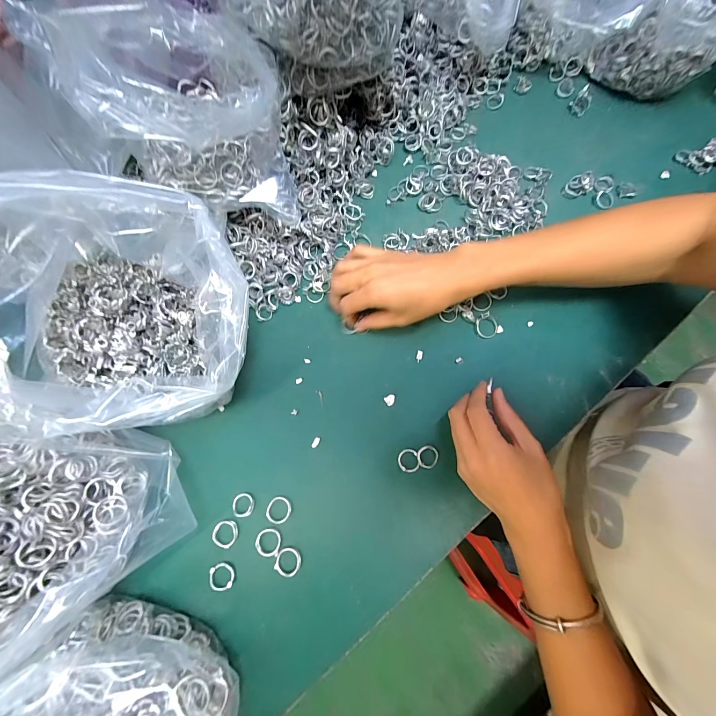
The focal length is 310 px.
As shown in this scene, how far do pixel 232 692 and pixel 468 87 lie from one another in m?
0.711

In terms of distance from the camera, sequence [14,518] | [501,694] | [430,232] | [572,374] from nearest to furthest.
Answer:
[14,518]
[572,374]
[430,232]
[501,694]

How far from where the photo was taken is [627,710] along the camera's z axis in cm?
21.3

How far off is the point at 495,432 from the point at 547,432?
3.39 inches

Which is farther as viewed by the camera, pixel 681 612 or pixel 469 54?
pixel 469 54

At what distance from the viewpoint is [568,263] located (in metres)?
0.264

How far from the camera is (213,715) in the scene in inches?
8.45

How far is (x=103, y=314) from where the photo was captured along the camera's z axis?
257mm

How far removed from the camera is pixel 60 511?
24.1 centimetres

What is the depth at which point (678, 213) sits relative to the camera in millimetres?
246

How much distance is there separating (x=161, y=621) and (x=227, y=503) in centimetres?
9.7

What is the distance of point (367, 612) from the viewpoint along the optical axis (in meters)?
0.258

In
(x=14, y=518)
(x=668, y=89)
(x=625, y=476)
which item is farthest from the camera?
(x=668, y=89)

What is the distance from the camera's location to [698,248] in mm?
246

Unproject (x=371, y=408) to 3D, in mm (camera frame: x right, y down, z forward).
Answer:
(14, 51, 309)

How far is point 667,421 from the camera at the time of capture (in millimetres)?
207

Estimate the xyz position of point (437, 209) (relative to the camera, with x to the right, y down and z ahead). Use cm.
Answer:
(9.9, -18.6, 38.2)

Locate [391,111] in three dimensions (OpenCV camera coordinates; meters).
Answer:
(0.043, -0.318, 0.394)

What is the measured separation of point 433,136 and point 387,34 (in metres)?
0.143

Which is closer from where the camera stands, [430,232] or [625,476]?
[625,476]

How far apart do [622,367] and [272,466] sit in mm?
365

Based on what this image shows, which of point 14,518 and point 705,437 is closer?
point 705,437

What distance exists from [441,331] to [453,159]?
23.5cm
